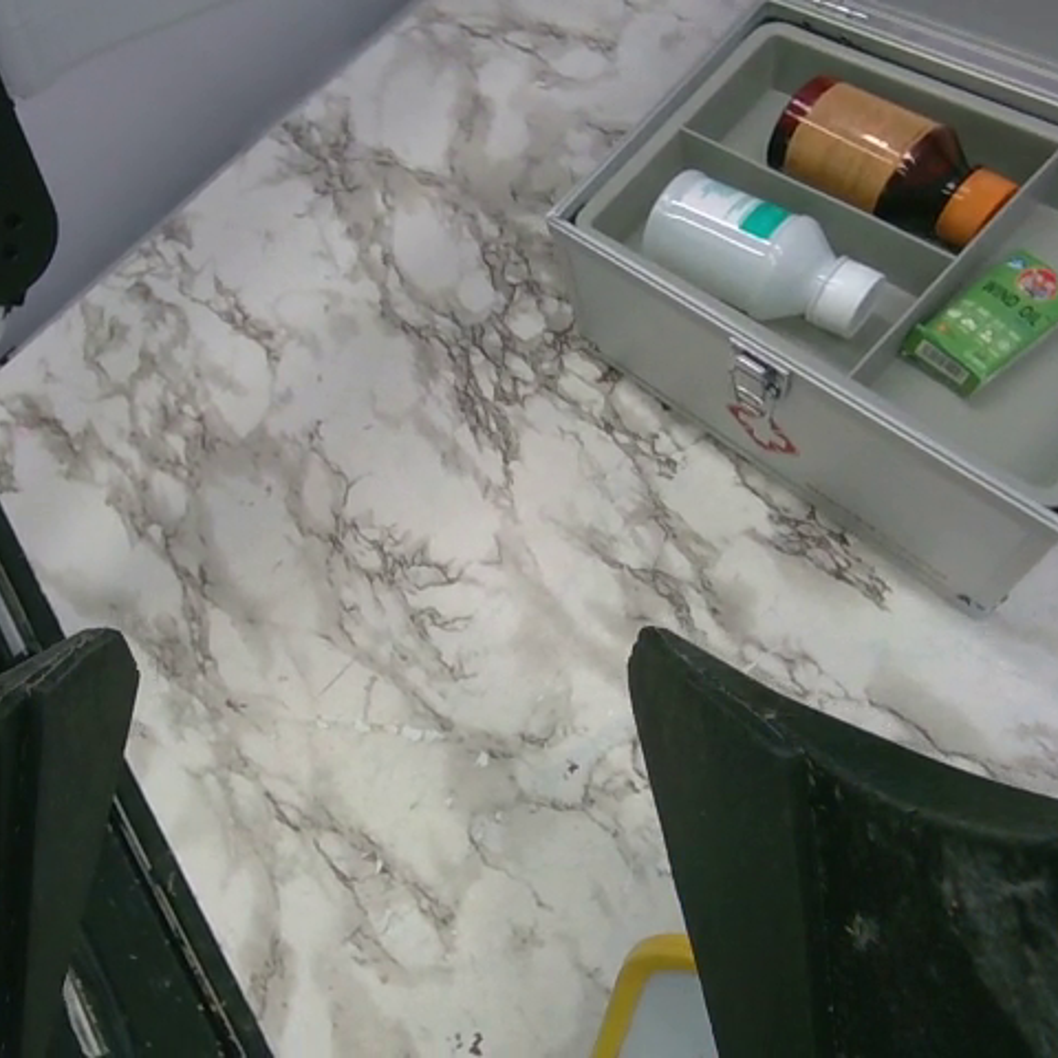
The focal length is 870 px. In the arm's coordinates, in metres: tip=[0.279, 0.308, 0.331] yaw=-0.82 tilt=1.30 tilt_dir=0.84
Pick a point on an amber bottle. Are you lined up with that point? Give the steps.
Amber bottle: pixel (847, 142)
Where the gripper would land, going straight down: (602, 819)
Offset right in the image ~ 0.149 m
Offset up in the image ~ 0.261 m
Image right, in the arm's axes = (cos(yaw), sin(yaw)) = (cos(-0.82), sin(-0.82)) = (0.682, -0.731)
Image up, in the arm's axes = (-sin(yaw), cos(yaw)) = (0.731, 0.682)
Move = offset right * image right + offset up * image up = 0.149 * (0.682, -0.731) + 0.261 * (0.731, 0.682) = (0.292, 0.069) m
Goal = tip + move = (0.279, 0.308) + (0.292, 0.069) = (0.571, 0.377) m
Distance to move = sqrt(0.292**2 + 0.069**2) = 0.300 m
Lined up (within 0.02 m)? 0.300 >= 0.02, so no
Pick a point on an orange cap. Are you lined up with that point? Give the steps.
Orange cap: pixel (984, 192)
Where the gripper would land, going straight down: (602, 819)
Offset right in the image ~ 0.193 m
Offset up in the image ~ 0.222 m
Image right, in the arm's axes = (cos(yaw), sin(yaw)) = (cos(-0.82), sin(-0.82)) = (0.682, -0.731)
Image up, in the arm's axes = (-sin(yaw), cos(yaw)) = (0.731, 0.682)
Move = offset right * image right + offset up * image up = 0.193 * (0.682, -0.731) + 0.222 * (0.731, 0.682) = (0.294, 0.010) m
Goal = tip + move = (0.279, 0.308) + (0.294, 0.010) = (0.573, 0.318) m
Distance to move = sqrt(0.294**2 + 0.010**2) = 0.294 m
Lined up (within 0.02 m)? 0.294 >= 0.02, so no
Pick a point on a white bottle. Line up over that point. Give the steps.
White bottle: pixel (759, 254)
Where the gripper would land, going straight down: (602, 819)
Offset right in the image ~ 0.104 m
Offset up in the image ~ 0.212 m
Image right, in the arm's axes = (cos(yaw), sin(yaw)) = (cos(-0.82), sin(-0.82)) = (0.682, -0.731)
Image up, in the arm's axes = (-sin(yaw), cos(yaw)) = (0.731, 0.682)
Move = offset right * image right + offset up * image up = 0.104 * (0.682, -0.731) + 0.212 * (0.731, 0.682) = (0.226, 0.069) m
Goal = tip + move = (0.279, 0.308) + (0.226, 0.069) = (0.505, 0.377) m
Distance to move = sqrt(0.226**2 + 0.069**2) = 0.236 m
Lined up before the move (within 0.02 m)? 0.236 >= 0.02, so no
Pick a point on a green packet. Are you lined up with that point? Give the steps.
Green packet: pixel (1023, 298)
Where the gripper would land, going straight down: (602, 819)
Offset right in the image ~ 0.200 m
Offset up in the image ~ 0.181 m
Image right, in the arm's axes = (cos(yaw), sin(yaw)) = (cos(-0.82), sin(-0.82)) = (0.682, -0.731)
Image up, in the arm's axes = (-sin(yaw), cos(yaw)) = (0.731, 0.682)
Move = offset right * image right + offset up * image up = 0.200 * (0.682, -0.731) + 0.181 * (0.731, 0.682) = (0.269, -0.023) m
Goal = tip + move = (0.279, 0.308) + (0.269, -0.023) = (0.548, 0.285) m
Distance to move = sqrt(0.269**2 + (-0.023)**2) = 0.270 m
Lined up (within 0.02 m)? 0.270 >= 0.02, so no
